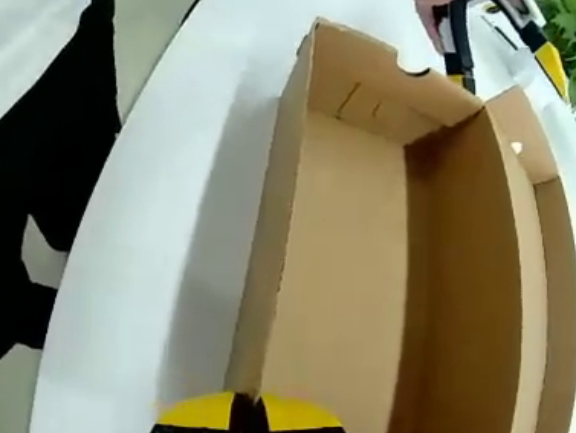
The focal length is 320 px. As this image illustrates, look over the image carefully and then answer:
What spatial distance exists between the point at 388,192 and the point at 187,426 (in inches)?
9.14

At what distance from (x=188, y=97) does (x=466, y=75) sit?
24.0 centimetres

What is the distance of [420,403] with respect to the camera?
198mm

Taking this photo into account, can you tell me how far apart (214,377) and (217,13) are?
34.1 cm

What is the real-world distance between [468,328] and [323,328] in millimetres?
103

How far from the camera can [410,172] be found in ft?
0.912

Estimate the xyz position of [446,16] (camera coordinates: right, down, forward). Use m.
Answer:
(0.149, -0.180, 0.222)

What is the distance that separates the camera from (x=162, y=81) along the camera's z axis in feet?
0.769

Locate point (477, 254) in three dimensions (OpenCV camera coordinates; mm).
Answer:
(136, 23, 200)

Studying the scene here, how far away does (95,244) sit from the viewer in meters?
0.173

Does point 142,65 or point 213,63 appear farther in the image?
point 142,65

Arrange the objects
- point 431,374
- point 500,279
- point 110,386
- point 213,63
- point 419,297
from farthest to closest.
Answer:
point 213,63
point 419,297
point 431,374
point 500,279
point 110,386

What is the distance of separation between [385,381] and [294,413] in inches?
5.70

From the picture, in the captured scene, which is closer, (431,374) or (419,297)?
(431,374)

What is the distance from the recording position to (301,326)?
7.79 inches

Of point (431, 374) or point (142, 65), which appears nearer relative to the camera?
point (431, 374)

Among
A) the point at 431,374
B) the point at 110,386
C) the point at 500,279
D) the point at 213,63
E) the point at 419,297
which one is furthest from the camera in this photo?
the point at 213,63

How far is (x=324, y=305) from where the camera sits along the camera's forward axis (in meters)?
0.209

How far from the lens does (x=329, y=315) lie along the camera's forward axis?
8.14 inches

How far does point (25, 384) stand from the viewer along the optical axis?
0.621 m

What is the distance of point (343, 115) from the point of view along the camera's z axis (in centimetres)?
26.5

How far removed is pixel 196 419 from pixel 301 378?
0.120m

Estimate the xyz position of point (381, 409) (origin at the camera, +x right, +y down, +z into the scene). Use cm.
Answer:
(7.2, 13.3, 19.3)
